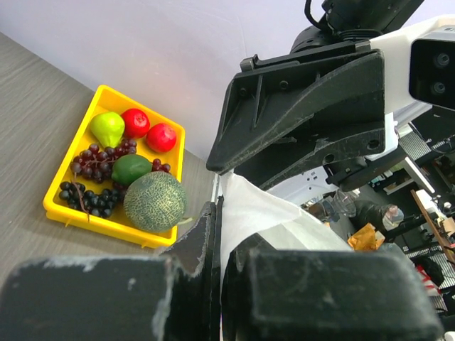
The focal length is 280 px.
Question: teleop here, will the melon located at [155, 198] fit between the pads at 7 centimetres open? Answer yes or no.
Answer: no

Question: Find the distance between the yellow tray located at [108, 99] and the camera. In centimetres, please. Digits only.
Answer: 70.6

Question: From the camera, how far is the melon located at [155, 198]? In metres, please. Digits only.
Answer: 0.498

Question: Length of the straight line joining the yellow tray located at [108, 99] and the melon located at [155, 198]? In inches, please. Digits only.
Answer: 14.0

